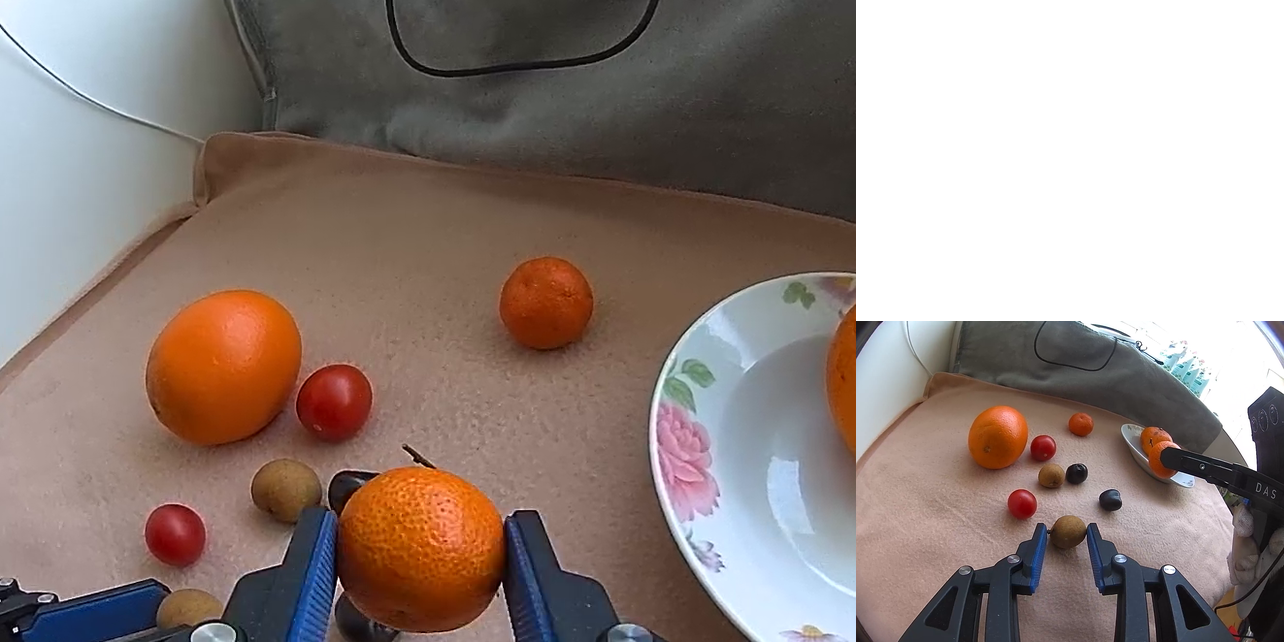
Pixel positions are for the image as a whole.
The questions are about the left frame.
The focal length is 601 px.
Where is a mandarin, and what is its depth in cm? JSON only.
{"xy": [423, 550], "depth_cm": 10.6}
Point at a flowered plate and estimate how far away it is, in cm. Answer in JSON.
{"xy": [703, 442], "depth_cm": 18.2}
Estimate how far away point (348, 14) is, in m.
0.349
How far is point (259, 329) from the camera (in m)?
0.250
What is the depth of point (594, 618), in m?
0.084
